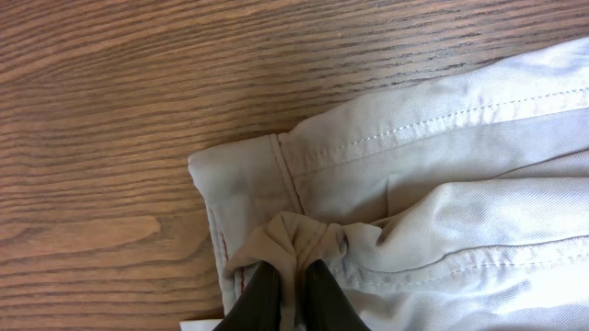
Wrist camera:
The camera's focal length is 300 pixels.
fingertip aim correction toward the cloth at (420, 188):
Right: 5.6 cm; up: 0.6 cm
